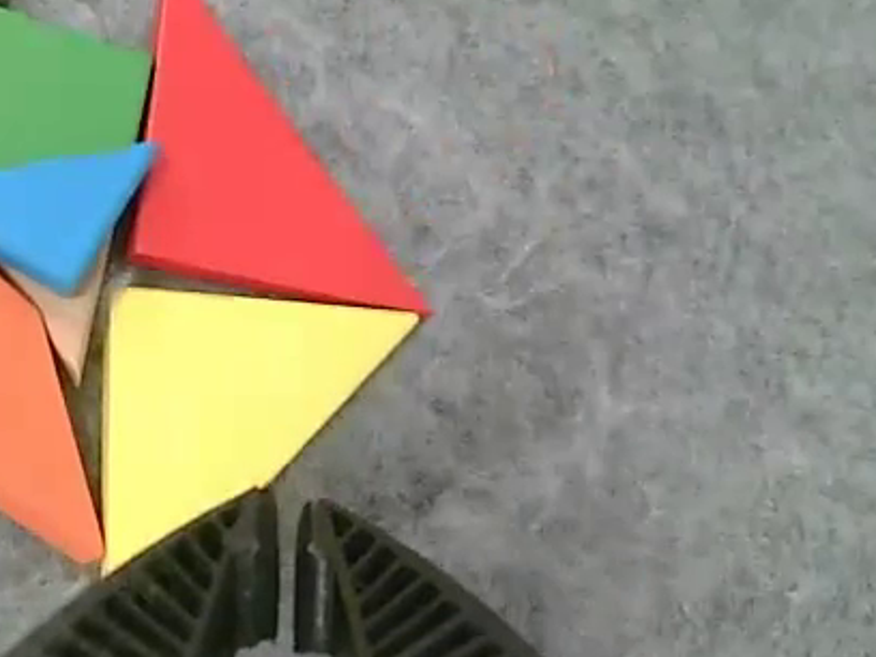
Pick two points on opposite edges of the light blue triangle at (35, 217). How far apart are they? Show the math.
Actual size ≈ 2.3 cm
Opposite edges: (26, 164), (47, 287)
Apparent size = √((47 - 26)² + (287 - 164)²) = 125 px
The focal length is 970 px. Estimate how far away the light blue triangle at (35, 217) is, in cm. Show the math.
Distance = focal length × actual size / apparent size = 970 × 2.3 / 125 = 17.8 cm
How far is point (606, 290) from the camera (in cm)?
23.8
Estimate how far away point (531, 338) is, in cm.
22.8
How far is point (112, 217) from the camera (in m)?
0.18
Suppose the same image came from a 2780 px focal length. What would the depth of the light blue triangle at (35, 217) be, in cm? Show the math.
Distance = focal length × actual size / apparent size = 2780 × 2.3 / 125 = 51.2 cm
